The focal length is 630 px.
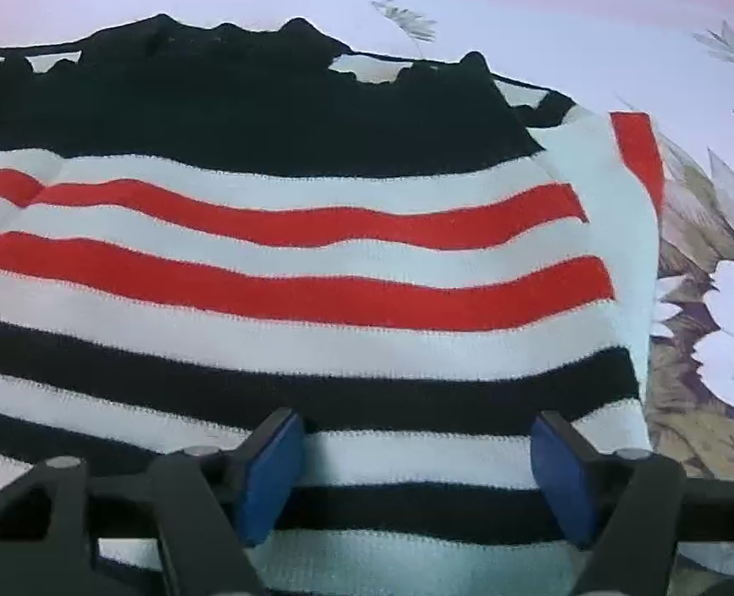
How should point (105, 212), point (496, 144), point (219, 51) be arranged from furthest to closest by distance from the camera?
point (219, 51), point (496, 144), point (105, 212)

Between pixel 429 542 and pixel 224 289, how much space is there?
9.8cm

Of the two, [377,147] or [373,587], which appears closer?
[373,587]

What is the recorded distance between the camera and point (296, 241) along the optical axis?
21.0 cm

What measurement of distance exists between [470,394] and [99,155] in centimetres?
17.5

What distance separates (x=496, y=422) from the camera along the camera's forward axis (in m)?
0.168

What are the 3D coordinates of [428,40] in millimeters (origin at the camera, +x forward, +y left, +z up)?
(341, -34, 148)

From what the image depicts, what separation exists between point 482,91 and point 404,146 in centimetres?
5.4

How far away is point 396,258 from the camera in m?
0.206

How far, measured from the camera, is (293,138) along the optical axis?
0.841 ft

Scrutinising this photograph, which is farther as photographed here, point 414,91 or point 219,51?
point 219,51

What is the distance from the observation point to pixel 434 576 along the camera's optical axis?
0.143 m

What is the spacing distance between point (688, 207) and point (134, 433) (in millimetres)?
234

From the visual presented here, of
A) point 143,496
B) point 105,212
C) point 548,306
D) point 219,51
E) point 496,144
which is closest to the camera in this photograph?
point 143,496

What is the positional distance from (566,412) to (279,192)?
12.8 centimetres

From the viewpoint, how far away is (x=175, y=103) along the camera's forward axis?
11.43 inches

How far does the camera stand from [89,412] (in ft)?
0.557

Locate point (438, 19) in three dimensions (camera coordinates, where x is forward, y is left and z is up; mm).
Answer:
(360, -41, 171)

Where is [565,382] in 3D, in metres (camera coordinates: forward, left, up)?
(0.169, -0.055, -0.024)

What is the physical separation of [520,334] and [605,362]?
28 millimetres

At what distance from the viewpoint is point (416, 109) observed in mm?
267

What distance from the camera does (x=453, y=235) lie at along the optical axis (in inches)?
8.39
